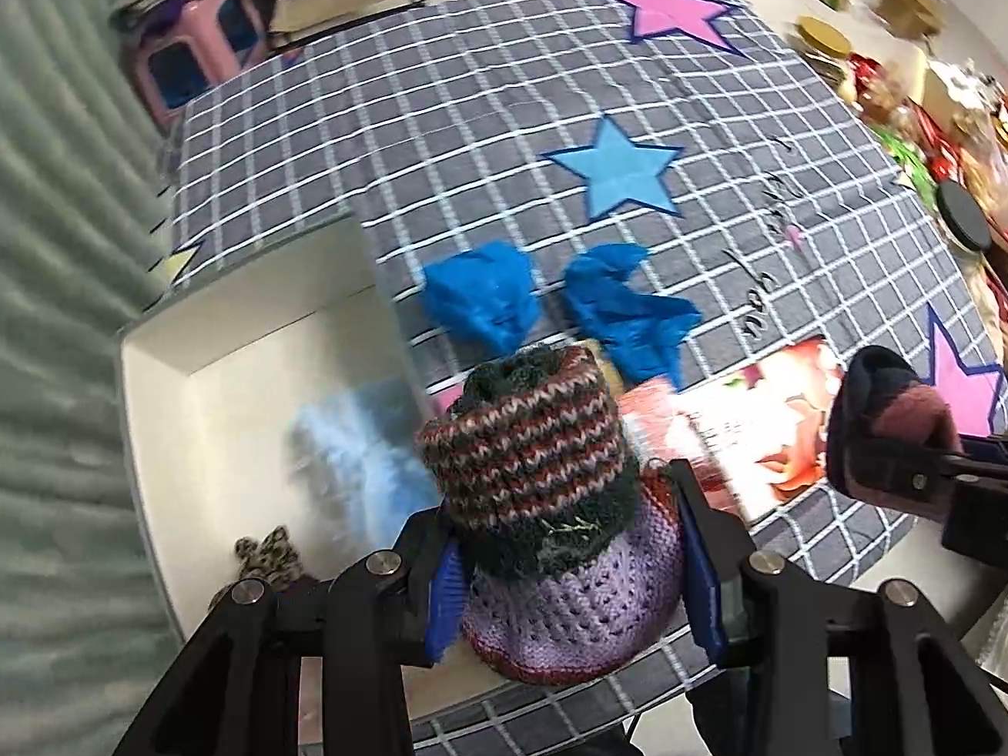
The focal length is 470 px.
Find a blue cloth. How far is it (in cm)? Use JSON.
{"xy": [643, 330], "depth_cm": 34.0}
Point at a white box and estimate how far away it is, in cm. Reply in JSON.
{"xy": [219, 368], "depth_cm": 30.1}
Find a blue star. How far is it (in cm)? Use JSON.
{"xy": [621, 170], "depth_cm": 40.4}
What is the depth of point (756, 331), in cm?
36.8
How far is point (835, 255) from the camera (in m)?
0.403
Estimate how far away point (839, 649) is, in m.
0.060
